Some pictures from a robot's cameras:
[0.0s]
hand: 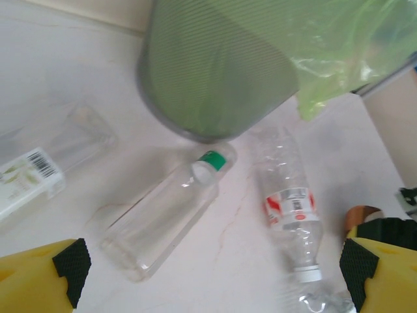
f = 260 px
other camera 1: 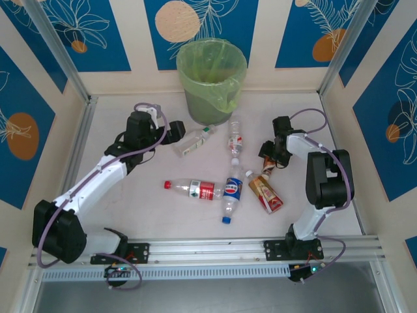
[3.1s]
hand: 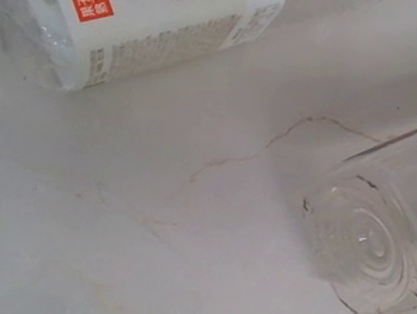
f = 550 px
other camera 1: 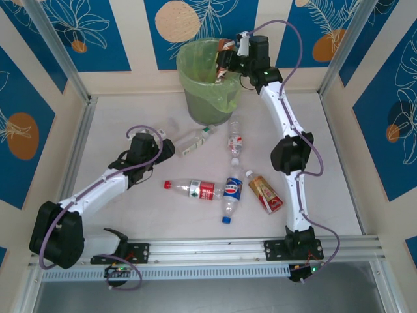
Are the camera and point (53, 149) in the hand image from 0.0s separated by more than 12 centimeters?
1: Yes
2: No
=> 1
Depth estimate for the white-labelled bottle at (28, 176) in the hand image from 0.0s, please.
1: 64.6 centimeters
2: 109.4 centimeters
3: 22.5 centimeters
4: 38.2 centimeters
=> 3
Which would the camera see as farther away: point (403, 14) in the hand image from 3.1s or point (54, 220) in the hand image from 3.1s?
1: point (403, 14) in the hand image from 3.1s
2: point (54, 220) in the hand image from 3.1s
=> 1
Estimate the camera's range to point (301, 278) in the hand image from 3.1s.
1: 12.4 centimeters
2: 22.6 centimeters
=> 2
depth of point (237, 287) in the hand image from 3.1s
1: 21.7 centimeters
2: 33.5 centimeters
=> 1
